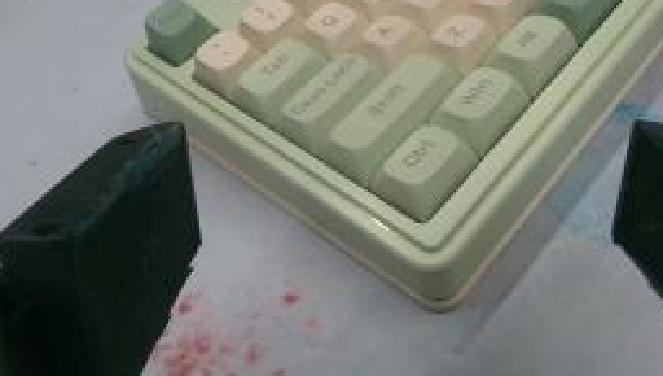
- So how far away from us is the surface at (335, 79) in this picture?
- 15.9 centimeters
- How far from the camera would you say the surface at (604, 154) is?
- 15.3 centimeters
- distance camera the surface at (643, 325)
- 12.3 centimeters
- The surface at (449, 260) is how far from the camera?
- 12.8 centimeters
- Depth estimate for the surface at (521, 159), please.
- 13.7 centimeters
- Please compute the straight-line distance between the surface at (521, 159) and the surface at (604, 154).
- 3.4 centimeters
